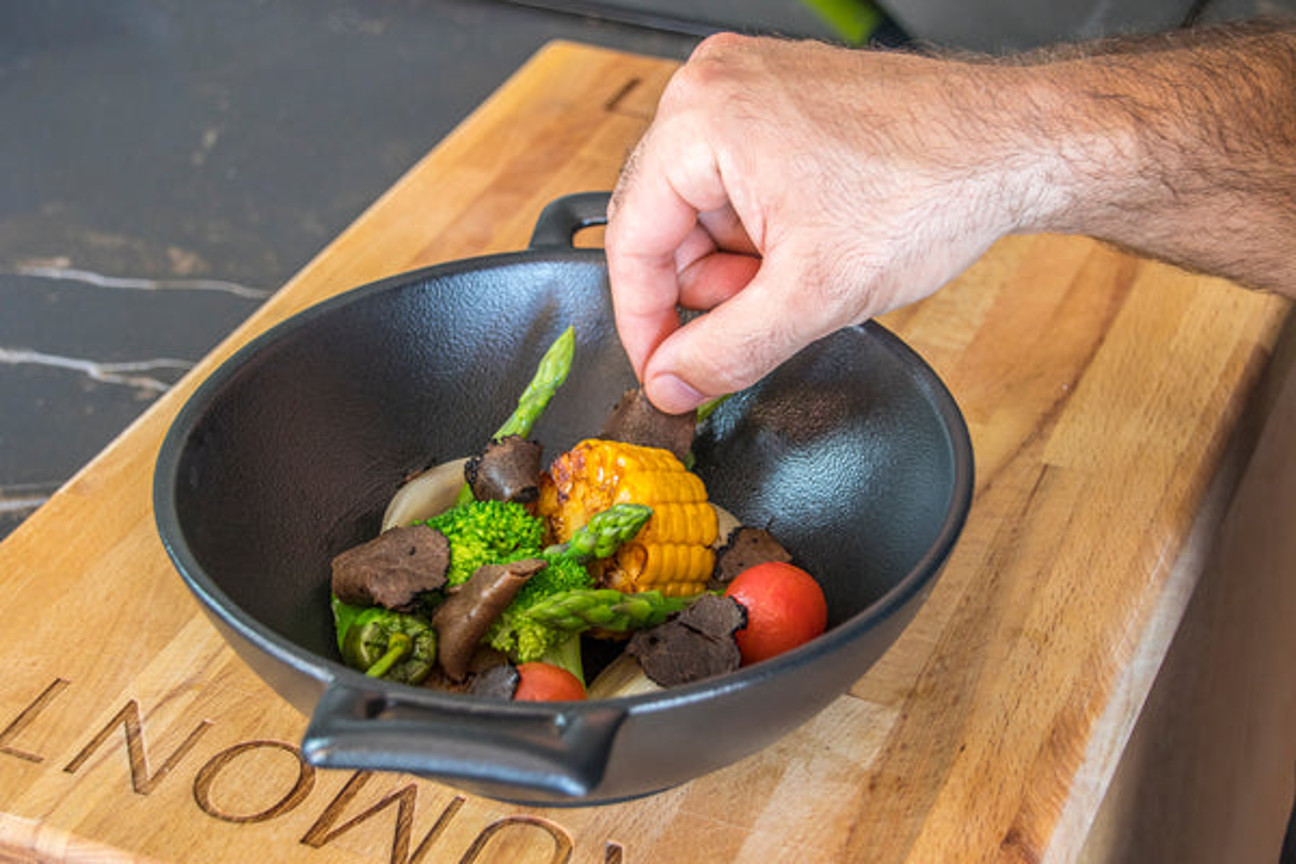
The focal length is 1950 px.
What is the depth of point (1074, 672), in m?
0.588
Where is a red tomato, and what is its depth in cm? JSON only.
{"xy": [776, 610], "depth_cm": 54.8}
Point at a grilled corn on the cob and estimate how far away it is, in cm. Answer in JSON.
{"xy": [636, 482], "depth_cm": 57.2}
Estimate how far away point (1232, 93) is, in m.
0.639
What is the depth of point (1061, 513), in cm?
65.1
